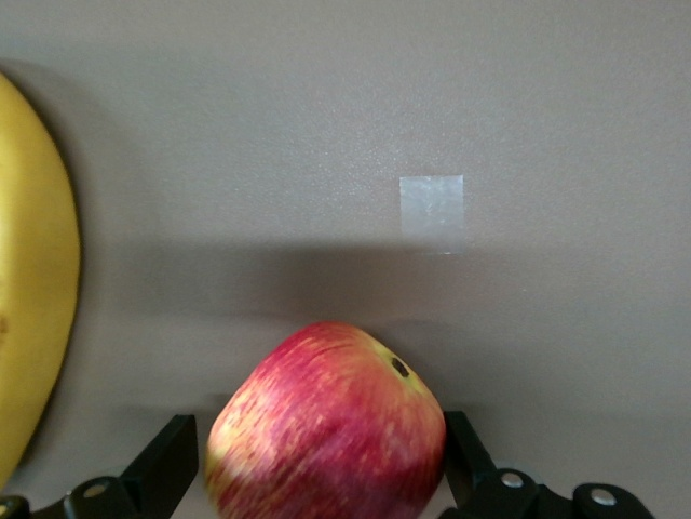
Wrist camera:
1. If the gripper were directly over the apple @ [329, 427] but should be over the banana @ [34, 293], which way should it shift to correct the error, left or right?
left
2. With x set to the banana @ [34, 293]'s center column, would img[:, x:] contain the apple @ [329, 427]'s center?
yes
